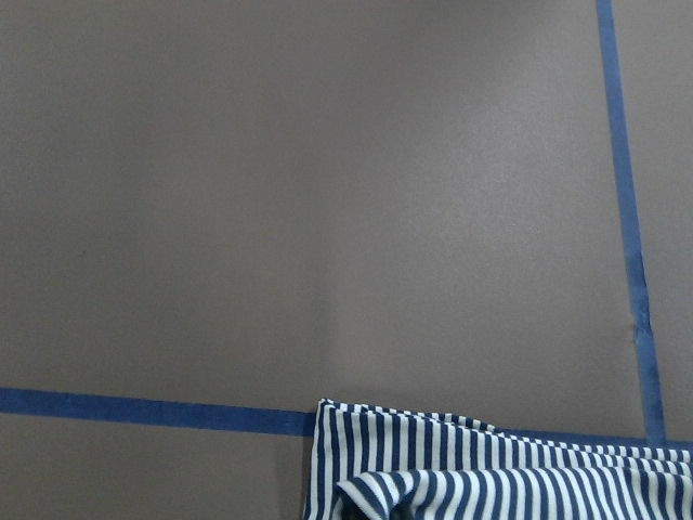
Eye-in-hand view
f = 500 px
- Give me the range from the camera to the spot at 68,411. Reply in plain English.
- Estimated at 0.208 m.
- distance from camera to the spot at 156,103? Reply in plain English.
- Roughly 0.254 m.
- How far back from the lens is the spot at 504,132? Reply in plain English.
- I'd say 0.269 m.
- Camera-to-spot at 588,66 range? Reply in plain English.
- Roughly 0.288 m.
- Length of the straight line joining the spot at 663,132 and the spot at 631,83? Reply in plain English.
- ~0.034 m
